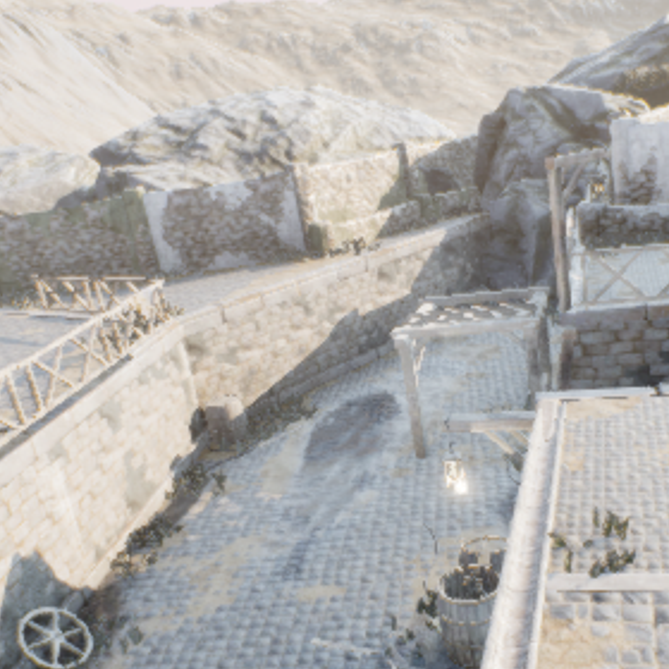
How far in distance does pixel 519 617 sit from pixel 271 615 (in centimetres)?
727

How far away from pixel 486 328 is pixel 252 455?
712 cm

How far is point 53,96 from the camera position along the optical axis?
72.5 meters

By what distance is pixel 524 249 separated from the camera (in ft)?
93.5

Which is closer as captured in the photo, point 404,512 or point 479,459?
point 404,512

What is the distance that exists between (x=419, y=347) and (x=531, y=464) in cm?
807

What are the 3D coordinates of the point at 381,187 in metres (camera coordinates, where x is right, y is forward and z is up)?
(1.98, 30.75, 5.69)

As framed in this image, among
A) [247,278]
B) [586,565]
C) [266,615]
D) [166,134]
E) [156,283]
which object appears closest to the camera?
[586,565]

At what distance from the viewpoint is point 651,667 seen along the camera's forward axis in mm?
5337

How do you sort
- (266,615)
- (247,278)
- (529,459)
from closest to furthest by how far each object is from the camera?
(529,459) < (266,615) < (247,278)

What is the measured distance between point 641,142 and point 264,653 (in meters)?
16.3

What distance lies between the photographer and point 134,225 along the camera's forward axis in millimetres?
28740

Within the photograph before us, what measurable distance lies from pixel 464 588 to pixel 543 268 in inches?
742

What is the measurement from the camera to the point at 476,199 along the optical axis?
111 feet

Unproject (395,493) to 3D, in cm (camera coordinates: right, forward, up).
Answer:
(134, 1599, -343)

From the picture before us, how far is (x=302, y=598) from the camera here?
1287cm

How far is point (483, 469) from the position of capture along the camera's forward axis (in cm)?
1629

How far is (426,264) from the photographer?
2769 centimetres

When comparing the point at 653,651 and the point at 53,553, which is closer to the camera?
the point at 653,651

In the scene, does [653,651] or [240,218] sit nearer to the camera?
[653,651]

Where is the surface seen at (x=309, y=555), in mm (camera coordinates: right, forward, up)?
(-429, 14205, -4207)

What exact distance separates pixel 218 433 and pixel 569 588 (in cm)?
1488

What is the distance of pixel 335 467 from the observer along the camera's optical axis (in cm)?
1788
